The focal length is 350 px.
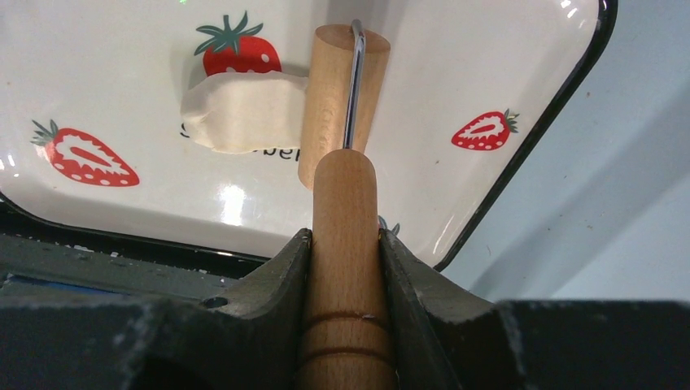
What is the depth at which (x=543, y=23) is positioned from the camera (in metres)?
0.20

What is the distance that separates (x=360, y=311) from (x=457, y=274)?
0.27m

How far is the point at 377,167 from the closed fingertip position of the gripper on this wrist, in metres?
0.12

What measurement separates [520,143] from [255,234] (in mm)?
220

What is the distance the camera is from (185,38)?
200mm

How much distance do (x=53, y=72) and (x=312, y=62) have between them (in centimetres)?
16.1

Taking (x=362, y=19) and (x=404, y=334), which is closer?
(x=404, y=334)

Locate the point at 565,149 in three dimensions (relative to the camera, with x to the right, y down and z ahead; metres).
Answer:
(0.163, -0.036, 0.260)

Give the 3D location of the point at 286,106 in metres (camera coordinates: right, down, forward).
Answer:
(-0.040, -0.058, 0.223)

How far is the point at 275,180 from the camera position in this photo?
266mm

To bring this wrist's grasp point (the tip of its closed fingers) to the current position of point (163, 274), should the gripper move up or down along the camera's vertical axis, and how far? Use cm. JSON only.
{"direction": "down", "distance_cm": 5.6}

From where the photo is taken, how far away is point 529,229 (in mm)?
313

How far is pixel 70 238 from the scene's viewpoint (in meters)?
0.30

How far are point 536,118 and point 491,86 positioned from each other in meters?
0.04

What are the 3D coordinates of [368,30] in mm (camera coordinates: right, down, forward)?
(12, -96, 201)

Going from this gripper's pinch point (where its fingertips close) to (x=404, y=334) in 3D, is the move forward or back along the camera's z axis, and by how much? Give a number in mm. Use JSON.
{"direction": "back", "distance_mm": 60}

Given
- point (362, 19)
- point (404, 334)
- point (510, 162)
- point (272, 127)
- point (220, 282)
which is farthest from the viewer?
point (220, 282)

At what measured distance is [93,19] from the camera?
192 mm

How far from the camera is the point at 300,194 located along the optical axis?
27.6 cm

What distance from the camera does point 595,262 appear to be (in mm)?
346

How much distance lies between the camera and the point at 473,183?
0.898 feet

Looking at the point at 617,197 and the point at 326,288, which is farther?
the point at 617,197

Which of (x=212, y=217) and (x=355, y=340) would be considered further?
(x=212, y=217)

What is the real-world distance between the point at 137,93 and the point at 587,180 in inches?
13.23

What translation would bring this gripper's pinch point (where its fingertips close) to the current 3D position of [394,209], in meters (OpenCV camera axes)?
(0.039, -0.007, 0.139)

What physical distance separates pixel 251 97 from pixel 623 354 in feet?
0.71

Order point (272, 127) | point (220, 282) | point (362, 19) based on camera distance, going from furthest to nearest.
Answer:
point (220, 282) > point (272, 127) > point (362, 19)
